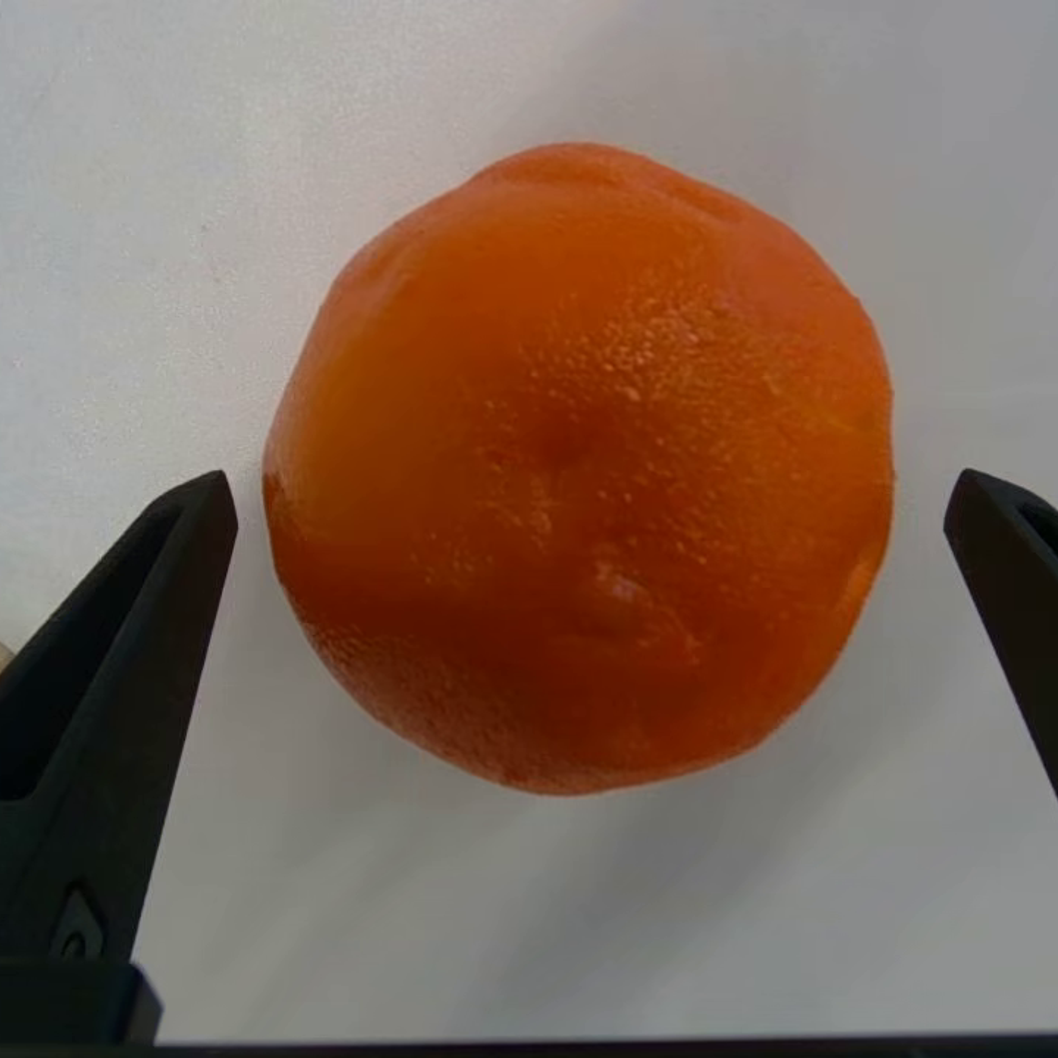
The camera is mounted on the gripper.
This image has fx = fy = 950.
Looking at this photo, what's the depth of the orange?
=> 82 mm
Tell me the width of the orange in the real world.
=> 62 mm
